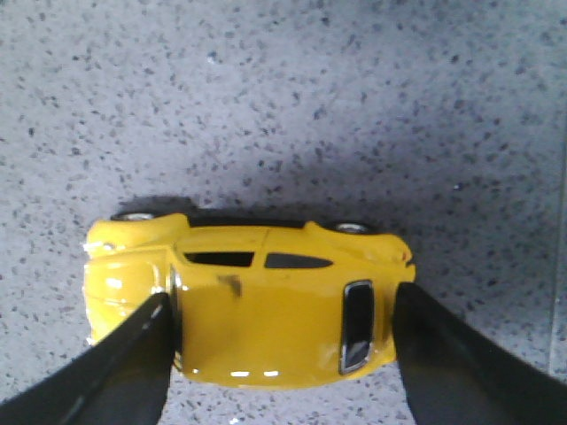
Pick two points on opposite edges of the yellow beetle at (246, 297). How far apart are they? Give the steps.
Physical span: about 4.6 cm
Endpoints: (242, 387), (251, 223)
Apparent span = sqrt((251 - 242)^2 + (387 - 223)^2) = 164 px
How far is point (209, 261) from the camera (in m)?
0.116
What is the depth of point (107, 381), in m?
0.075
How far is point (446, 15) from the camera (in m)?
0.133
